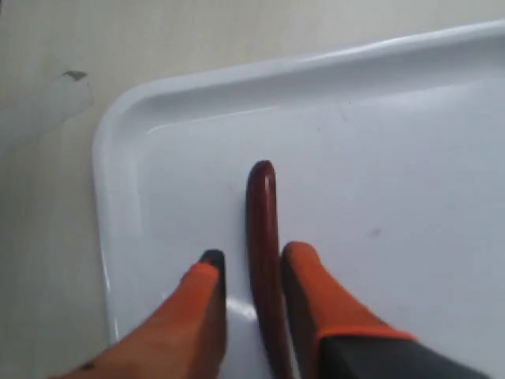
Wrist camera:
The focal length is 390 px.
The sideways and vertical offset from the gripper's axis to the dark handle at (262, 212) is 0.3 cm to the right and 0.9 cm up.
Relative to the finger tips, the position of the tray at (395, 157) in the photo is higher.
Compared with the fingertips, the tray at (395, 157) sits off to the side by 5.7 cm to the right.
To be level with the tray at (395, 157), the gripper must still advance 4.8 cm.
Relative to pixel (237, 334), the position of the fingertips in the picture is higher.
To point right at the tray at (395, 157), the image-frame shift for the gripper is up.
